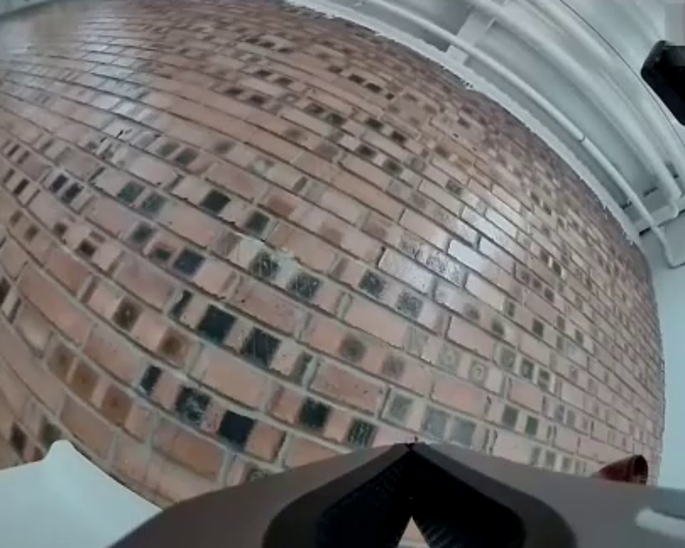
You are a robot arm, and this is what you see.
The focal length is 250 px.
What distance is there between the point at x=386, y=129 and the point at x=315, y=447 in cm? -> 74.3 cm
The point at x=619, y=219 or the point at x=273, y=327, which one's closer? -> The point at x=273, y=327
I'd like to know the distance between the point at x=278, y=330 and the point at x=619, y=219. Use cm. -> 184.0 cm
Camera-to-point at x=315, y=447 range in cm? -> 33.3 cm
